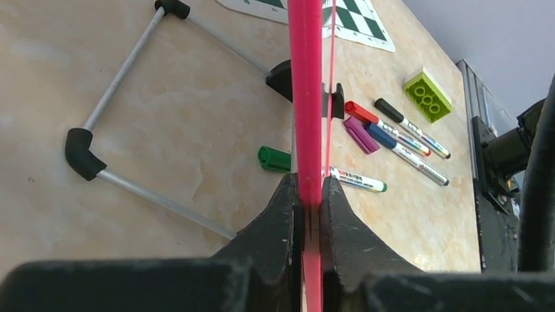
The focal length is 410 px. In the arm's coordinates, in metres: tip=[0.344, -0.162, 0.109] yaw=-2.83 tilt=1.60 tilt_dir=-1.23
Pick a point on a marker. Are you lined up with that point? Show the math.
Marker: pixel (380, 104)
Going straight down, the gripper lands at: (184, 275)
Offset right in the image ≈ 0.180 m
Offset up in the image ≈ 0.249 m
Image right, in the arm's axes = (cos(yaw), sin(yaw)) = (cos(-2.83), sin(-2.83)) = (-0.952, -0.307)
Image up, in the arm's axes = (-sin(yaw), cos(yaw)) = (0.307, -0.952)
Move = offset right × image right + offset up × image up = 0.180 × (-0.952, -0.307) + 0.249 × (0.307, -0.952) = (-0.095, -0.292) m
New position = tip + move = (0.344, -0.162) + (-0.095, -0.292) = (0.249, -0.454) m
Distance to move = √((-0.095)² + (-0.292)²) = 0.307 m
Lined up (within 0.02 m)? 0.307 ≥ 0.02, so no
